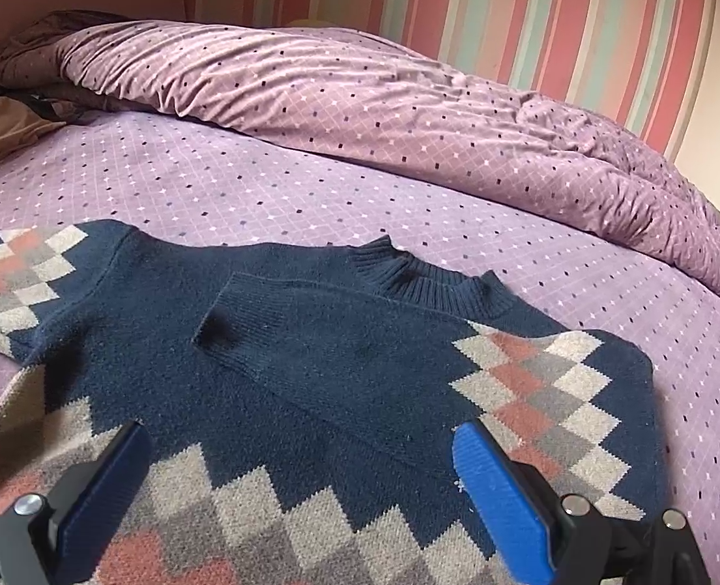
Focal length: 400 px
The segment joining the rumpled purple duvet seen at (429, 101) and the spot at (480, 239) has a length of 29 centimetres.
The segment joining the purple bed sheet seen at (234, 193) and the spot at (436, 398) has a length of 37 centimetres.
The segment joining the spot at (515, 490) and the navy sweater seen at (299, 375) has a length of 22 centimetres.
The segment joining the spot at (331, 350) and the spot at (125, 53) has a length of 76 centimetres.
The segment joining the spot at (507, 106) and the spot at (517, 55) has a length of 82 centimetres.
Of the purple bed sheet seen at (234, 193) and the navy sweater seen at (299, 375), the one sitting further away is the purple bed sheet.
